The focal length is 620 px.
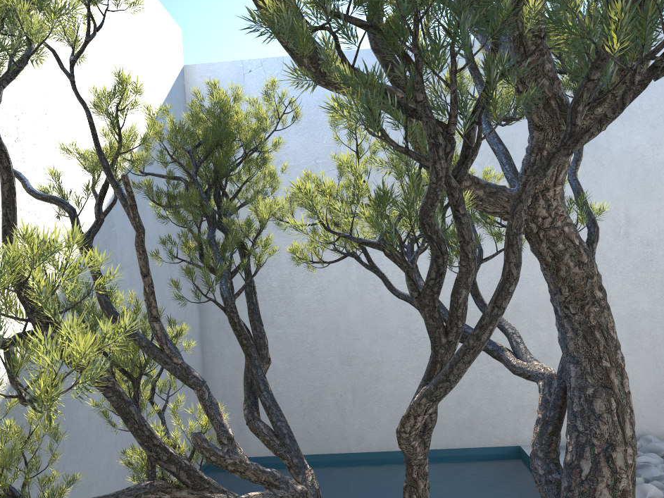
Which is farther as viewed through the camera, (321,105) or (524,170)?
(321,105)

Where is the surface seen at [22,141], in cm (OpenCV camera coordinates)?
(-113, -39, 231)

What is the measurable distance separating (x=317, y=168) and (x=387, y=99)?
3.54m

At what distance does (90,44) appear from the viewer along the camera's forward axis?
2966 millimetres

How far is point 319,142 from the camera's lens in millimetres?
4334

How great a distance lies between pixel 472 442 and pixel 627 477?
3.07m

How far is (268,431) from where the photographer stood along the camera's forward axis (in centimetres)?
151

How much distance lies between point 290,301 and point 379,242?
10.8 feet

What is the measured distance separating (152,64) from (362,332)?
7.05ft

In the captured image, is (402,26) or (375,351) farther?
(375,351)

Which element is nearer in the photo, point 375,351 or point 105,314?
point 105,314

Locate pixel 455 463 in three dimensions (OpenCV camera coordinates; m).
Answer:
(0.81, 1.40, 3.98)

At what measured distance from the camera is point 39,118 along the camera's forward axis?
245 cm

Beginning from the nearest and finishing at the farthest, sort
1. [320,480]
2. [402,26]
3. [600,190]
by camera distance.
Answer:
1. [402,26]
2. [320,480]
3. [600,190]

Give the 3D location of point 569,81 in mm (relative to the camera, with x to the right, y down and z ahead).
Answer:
(642, -451, 1710)

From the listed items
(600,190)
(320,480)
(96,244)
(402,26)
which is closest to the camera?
(402,26)

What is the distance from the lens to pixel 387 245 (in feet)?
3.20

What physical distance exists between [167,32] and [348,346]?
7.80 feet

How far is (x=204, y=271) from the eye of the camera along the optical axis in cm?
165

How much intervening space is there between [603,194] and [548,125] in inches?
128

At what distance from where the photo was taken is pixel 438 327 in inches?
37.8

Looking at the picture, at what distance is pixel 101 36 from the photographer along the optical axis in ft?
10.1

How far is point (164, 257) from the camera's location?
372 cm
